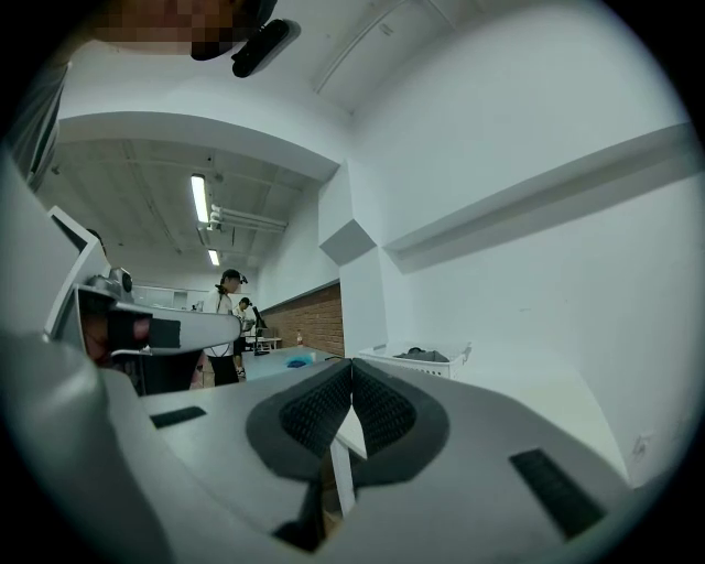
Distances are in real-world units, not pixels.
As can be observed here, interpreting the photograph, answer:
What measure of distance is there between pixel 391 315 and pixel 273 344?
9.628 feet

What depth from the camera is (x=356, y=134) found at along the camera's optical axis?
1204mm

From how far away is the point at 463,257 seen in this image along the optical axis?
2.266ft

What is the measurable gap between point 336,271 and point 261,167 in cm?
188.8

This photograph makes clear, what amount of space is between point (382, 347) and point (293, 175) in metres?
2.48

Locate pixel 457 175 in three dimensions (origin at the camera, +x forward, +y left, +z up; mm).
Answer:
(565, -451, 440)

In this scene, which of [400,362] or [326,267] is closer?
[400,362]

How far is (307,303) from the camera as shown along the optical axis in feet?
6.86

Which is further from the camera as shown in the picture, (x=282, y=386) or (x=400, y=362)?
(x=400, y=362)

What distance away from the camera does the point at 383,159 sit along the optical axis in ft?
3.04

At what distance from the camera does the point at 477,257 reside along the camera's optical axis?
0.64 metres

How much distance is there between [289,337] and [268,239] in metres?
2.46

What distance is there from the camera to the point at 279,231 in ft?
9.58

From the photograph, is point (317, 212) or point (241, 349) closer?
point (317, 212)

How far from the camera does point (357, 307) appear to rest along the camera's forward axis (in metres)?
0.99

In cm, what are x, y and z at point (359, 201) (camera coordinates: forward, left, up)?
(90.8, -5.1, 45.5)

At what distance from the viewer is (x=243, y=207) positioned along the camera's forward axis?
8.642 feet

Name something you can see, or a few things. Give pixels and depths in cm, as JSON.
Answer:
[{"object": "basket", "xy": [414, 362], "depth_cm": 38.8}]
